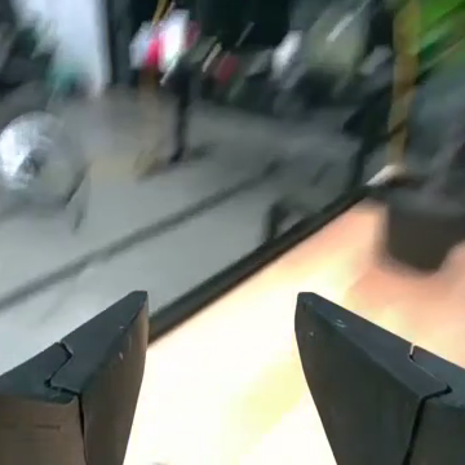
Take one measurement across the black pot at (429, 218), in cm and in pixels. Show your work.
Actual size ≈ 9.5 cm
Edge pixels: (421, 270), (432, 196)
Apparent size = √((432 - 421)² + (270 - 196)²) = 75 px
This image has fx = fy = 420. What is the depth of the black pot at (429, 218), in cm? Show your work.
Distance from the camera = focal length × actual size / apparent size = 420 × 9.5 / 75 = 53.2 cm
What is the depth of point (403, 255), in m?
0.536
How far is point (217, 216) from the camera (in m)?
2.418
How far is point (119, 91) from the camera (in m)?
4.988
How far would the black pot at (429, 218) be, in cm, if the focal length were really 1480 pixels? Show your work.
Distance from the camera = focal length × actual size / apparent size = 1480 × 9.5 / 75 = 187.5 cm
